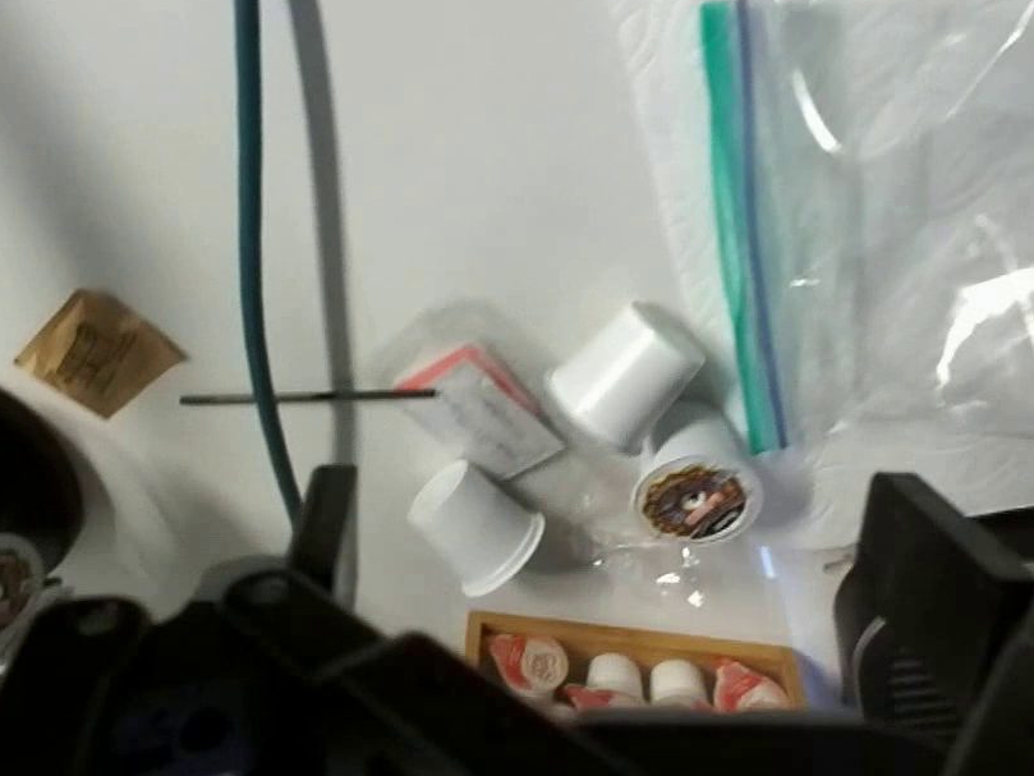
Query: Pushing the plastic bag at x=966, y=139 rightward: does that bring it nearer the image centre?
Result: No
Query: If I poke the plastic bag at x=966, y=139 on its left side, will it slide toward the centre of the photo?
Result: No
